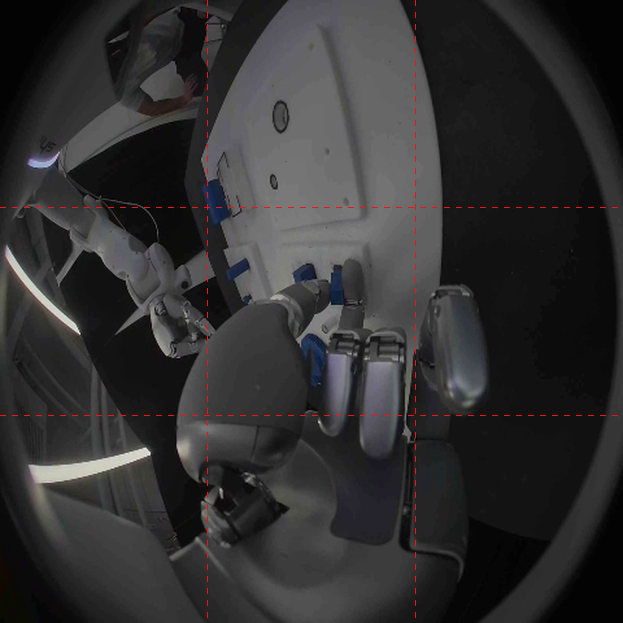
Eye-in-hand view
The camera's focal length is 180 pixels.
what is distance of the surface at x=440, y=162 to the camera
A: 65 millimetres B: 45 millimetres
A
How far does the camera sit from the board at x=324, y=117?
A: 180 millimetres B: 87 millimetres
B
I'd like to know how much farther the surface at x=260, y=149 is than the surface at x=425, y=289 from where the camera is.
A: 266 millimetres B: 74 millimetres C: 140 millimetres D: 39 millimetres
D
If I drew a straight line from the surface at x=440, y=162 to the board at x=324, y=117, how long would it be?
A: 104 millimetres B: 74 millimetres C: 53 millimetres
B
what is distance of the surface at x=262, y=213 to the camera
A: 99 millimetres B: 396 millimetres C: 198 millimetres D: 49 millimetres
C
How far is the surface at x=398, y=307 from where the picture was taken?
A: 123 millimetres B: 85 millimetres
A
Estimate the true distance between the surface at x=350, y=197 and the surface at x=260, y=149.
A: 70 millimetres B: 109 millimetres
B
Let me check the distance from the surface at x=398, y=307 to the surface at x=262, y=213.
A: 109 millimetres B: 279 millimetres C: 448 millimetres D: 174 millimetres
D
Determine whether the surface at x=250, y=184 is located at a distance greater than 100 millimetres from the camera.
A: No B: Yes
B
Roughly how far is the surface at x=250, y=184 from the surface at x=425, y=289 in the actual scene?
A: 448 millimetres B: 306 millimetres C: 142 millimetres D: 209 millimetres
D
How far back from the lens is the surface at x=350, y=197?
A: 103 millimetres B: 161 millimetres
A
